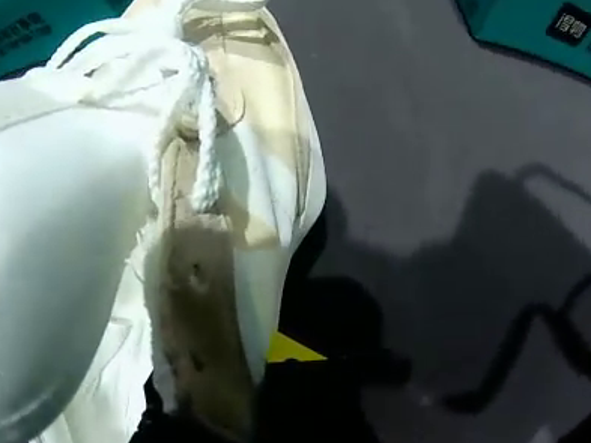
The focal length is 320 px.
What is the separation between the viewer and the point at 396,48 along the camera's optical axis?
26.3cm

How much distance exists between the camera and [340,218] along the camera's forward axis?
9.33 inches

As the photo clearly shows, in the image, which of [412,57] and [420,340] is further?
[412,57]

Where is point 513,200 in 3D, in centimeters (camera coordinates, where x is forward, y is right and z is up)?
(22.9, 19.0, 1.6)

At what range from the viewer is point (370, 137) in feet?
0.81

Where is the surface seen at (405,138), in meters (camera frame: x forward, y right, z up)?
(0.246, 0.091, 0.066)

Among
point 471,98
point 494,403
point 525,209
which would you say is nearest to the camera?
point 494,403

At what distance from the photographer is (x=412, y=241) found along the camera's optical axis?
23.0 cm

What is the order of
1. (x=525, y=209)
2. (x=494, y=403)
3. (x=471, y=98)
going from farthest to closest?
(x=471, y=98)
(x=525, y=209)
(x=494, y=403)

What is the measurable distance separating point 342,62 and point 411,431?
1.046 feet

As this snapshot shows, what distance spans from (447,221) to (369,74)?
0.14 meters

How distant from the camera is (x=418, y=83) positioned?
0.26m

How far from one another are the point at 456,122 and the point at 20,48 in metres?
0.53

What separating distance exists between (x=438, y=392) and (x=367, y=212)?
0.15 m

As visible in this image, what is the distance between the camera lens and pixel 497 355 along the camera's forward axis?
20.7 cm

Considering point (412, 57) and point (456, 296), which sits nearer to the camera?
point (456, 296)

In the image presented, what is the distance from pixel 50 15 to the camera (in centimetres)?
22.5

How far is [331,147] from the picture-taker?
248mm

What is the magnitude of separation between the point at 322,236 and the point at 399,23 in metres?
0.23

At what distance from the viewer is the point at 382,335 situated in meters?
0.22

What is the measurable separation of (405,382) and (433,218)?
0.13 meters

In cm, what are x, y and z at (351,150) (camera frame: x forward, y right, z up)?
(24.7, 4.5, 5.5)
